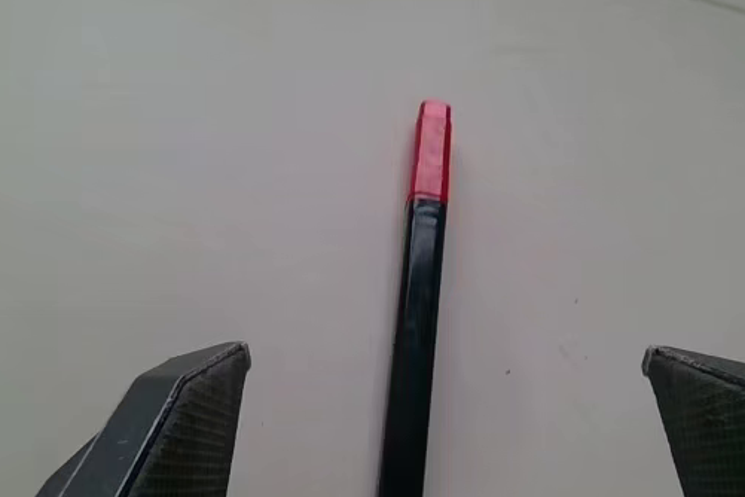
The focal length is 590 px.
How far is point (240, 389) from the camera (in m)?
0.10
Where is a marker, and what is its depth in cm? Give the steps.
Pixel: (408, 390)
Endpoints: (391, 365), (433, 370)
Size in pixels = √((433 − 391)² + (370 − 365)²) = 42 px
True size ≈ 1.0 cm
Depth = focal length × true size ÷ size in pixels = 590 × 1.0 ÷ 42 = 14.0 cm
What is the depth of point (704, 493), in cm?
8.5
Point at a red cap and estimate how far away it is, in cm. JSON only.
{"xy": [433, 151], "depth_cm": 17.2}
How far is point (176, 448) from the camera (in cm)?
7.1
